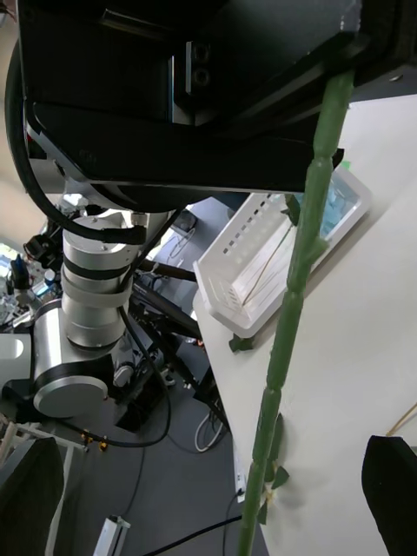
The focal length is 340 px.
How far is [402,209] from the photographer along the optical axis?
1.856 ft

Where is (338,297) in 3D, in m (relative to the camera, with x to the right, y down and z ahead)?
(0.229, 0.031, 0.582)

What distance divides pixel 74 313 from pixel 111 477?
269.7 centimetres

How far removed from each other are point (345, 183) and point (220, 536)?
1540 millimetres

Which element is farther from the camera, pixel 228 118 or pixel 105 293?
pixel 105 293

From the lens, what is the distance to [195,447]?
1.917 meters

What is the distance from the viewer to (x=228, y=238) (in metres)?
0.878

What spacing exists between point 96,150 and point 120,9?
4.0cm

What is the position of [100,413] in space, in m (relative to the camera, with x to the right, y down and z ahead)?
(-1.021, 1.327, 3.343)

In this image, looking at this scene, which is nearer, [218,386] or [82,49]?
[82,49]

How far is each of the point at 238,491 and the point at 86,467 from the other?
2130 millimetres

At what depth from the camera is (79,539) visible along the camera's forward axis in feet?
8.072

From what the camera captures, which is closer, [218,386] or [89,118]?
[89,118]

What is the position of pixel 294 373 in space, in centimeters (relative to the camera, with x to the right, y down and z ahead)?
(15.2, 15.9, 57.1)

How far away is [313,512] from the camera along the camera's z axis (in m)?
0.423

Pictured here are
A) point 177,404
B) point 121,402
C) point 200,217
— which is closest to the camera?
point 177,404

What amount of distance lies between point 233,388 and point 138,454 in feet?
6.759

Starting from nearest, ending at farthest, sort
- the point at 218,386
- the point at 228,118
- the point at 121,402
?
the point at 228,118 → the point at 218,386 → the point at 121,402

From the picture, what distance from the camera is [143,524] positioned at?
6.389 ft

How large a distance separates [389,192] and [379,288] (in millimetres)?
205

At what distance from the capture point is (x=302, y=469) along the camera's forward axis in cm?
46.7

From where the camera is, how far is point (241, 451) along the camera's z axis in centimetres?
58.1

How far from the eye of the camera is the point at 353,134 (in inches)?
32.41
